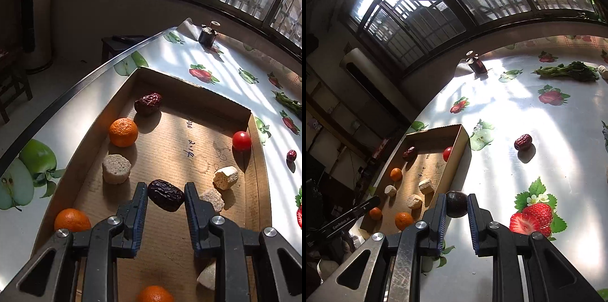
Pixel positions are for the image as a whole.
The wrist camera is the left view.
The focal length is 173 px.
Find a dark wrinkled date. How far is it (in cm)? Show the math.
Location: (166, 199)
Edge pixels: (149, 183), (180, 205)
Span in pixels = sqrt((180 - 149)^2 + (205 - 183)^2) = 38 px
Real span: about 2.6 cm
Distance from the camera = focal length * real span / span in pixels = 173 * 2.6 / 38 = 11.8 cm
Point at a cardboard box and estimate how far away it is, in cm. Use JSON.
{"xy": [256, 149], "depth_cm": 22.3}
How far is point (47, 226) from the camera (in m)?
0.100
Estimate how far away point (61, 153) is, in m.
0.165
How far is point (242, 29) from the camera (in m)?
0.952
